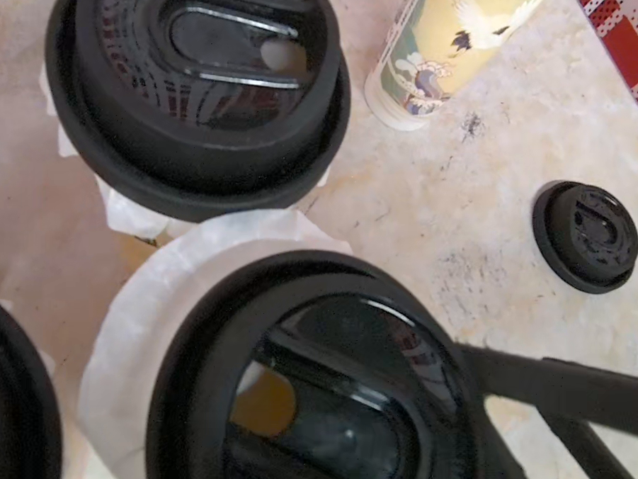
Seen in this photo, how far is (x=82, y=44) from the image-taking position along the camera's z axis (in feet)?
0.378

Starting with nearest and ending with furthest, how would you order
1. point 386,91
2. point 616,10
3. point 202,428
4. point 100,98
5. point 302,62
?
point 202,428 < point 100,98 < point 302,62 < point 386,91 < point 616,10

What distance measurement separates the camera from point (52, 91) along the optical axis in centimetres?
12.1

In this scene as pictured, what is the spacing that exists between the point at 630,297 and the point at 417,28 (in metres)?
0.268

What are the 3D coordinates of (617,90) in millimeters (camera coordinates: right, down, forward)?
(289, -136, 506)

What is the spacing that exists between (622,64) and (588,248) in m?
0.319

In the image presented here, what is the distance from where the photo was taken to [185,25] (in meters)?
0.130

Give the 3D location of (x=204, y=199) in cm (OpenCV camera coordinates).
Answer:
(-3.0, -1.0, 12.4)

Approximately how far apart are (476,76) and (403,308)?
1.251 ft

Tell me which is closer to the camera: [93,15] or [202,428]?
[202,428]

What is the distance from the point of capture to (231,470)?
0.095 meters

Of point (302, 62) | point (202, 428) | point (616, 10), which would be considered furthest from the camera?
point (616, 10)

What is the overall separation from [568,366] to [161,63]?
0.120 m

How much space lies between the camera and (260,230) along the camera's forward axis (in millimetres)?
127

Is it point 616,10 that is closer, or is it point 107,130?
point 107,130

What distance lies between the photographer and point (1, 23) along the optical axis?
314 mm

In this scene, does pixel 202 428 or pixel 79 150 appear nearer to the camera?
pixel 202 428

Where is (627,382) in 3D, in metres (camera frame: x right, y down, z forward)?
(0.062, 0.028, 0.102)

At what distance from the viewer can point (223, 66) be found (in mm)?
129

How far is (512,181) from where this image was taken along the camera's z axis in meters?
0.415

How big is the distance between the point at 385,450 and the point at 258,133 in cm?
7.8

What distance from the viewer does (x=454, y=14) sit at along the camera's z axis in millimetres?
298
